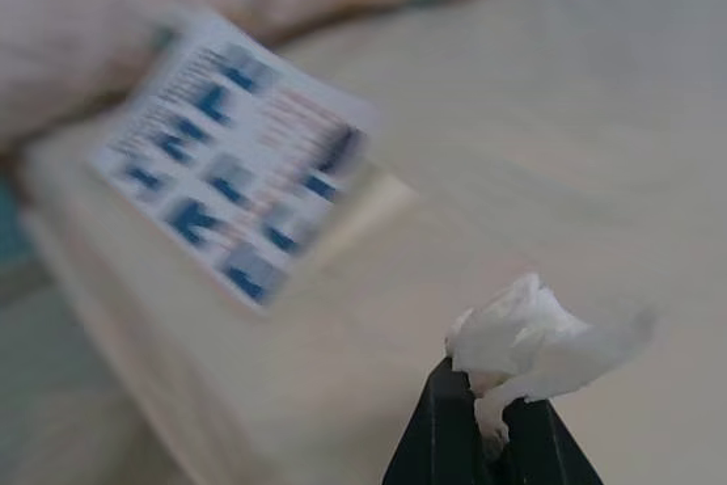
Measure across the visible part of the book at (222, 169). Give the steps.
Actual size ≈ 15.4 cm
Endpoints: (174, 238), (295, 68)
Size in pixels = √((295 − 174)² + (238 − 68)²) = 209 px
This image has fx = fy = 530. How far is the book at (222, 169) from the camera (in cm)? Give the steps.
Distance from the camera = focal length × actual size / size in pixels = 530 × 15.4 / 209 = 39.1 cm
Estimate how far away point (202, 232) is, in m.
0.361
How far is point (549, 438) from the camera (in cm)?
7.4
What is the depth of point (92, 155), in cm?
40.3
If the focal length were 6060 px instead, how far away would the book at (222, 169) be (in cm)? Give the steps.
Distance from the camera = focal length × actual size / size in pixels = 6060 × 15.4 / 209 = 446.5 cm
